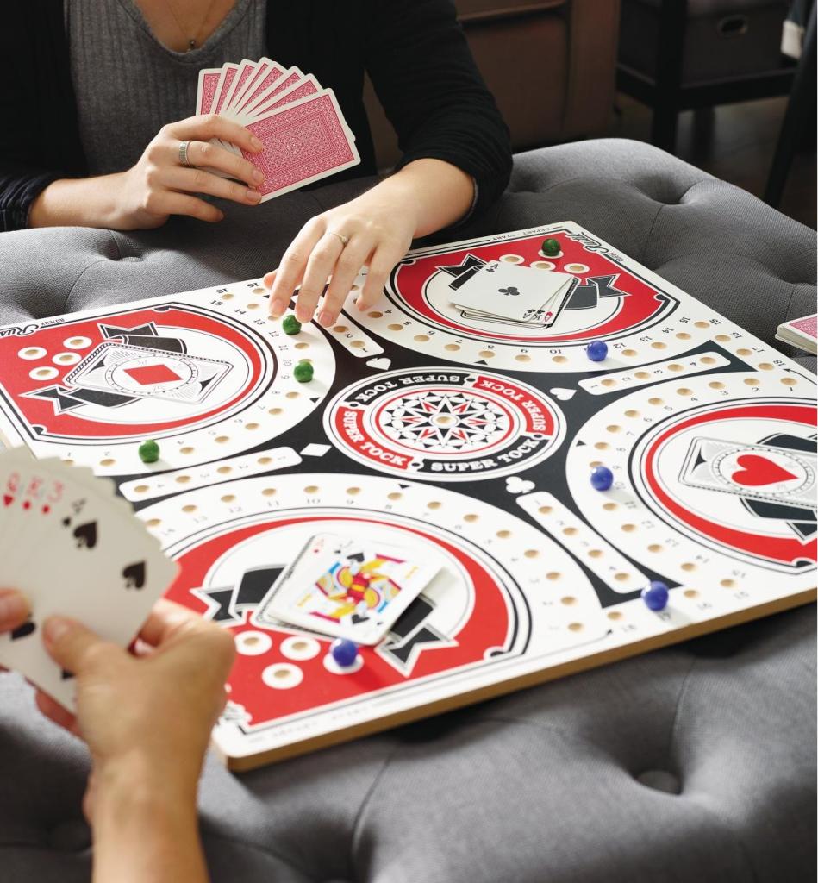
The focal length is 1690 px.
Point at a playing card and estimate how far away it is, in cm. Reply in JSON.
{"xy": [347, 588], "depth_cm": 87.8}
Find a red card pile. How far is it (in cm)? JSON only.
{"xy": [281, 122], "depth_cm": 122.8}
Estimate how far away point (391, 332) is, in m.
1.096
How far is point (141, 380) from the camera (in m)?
1.040
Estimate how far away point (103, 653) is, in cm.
80.1
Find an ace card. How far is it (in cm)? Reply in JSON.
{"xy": [514, 292], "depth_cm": 113.5}
